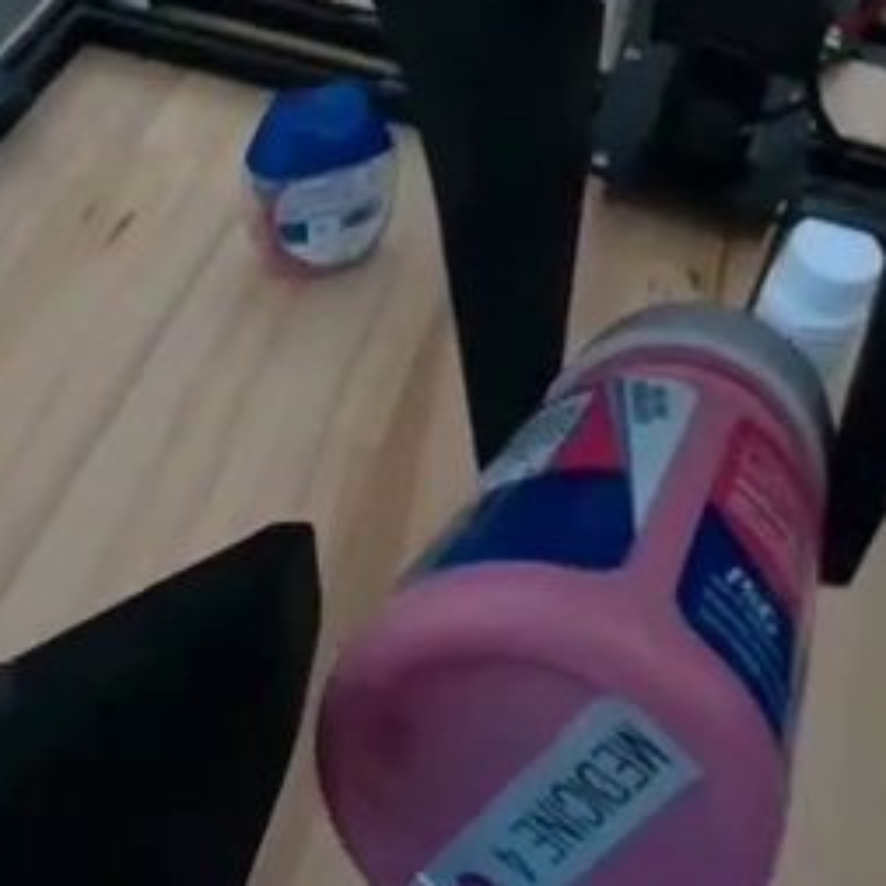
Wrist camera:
Need depth of the pink bottle at pixel (565, 691) from the camera. [mm]
Answer: 82 mm
Would you say the blue-capped bottle at pixel (323, 152) is wider than 100 mm?
Answer: nope
What's the distance from my viewpoint to the blue-capped bottle at pixel (323, 152) (mm)?
Answer: 524 mm
